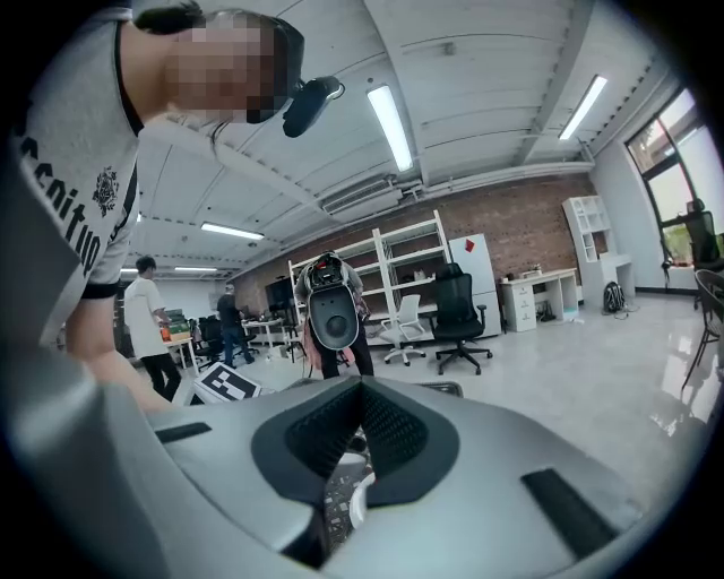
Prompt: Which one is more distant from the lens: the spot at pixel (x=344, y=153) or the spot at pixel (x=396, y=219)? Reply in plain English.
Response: It would be the spot at pixel (x=396, y=219).

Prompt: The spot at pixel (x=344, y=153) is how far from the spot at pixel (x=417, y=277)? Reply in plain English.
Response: That's roughly 1.85 meters.

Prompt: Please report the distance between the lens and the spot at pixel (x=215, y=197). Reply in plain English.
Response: About 1.77 meters.

